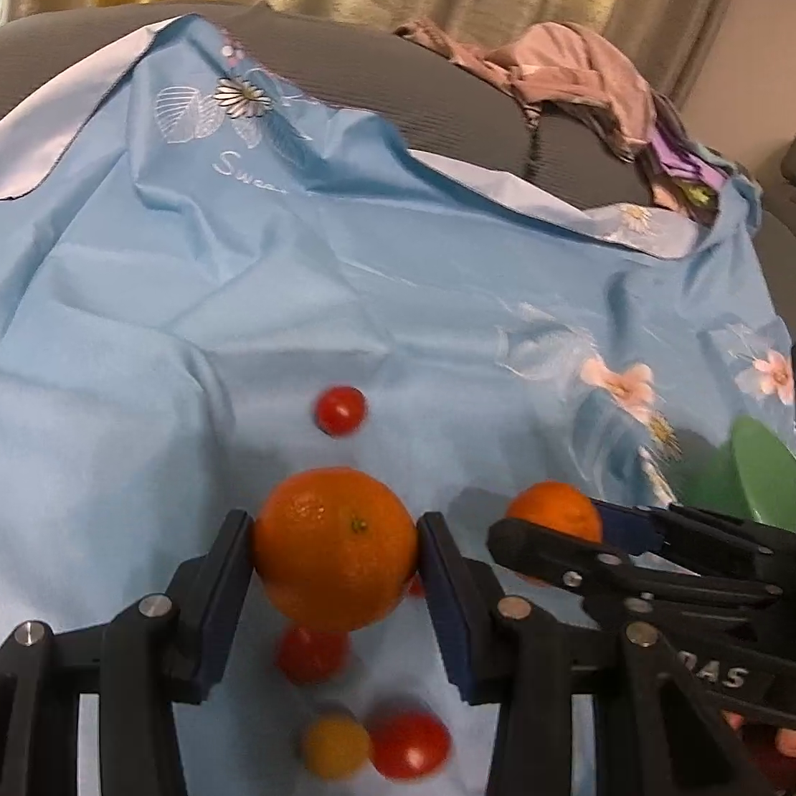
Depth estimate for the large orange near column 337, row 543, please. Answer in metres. roughly 0.098 m
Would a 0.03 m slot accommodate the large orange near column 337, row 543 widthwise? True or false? false
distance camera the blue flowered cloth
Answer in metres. roughly 0.179 m
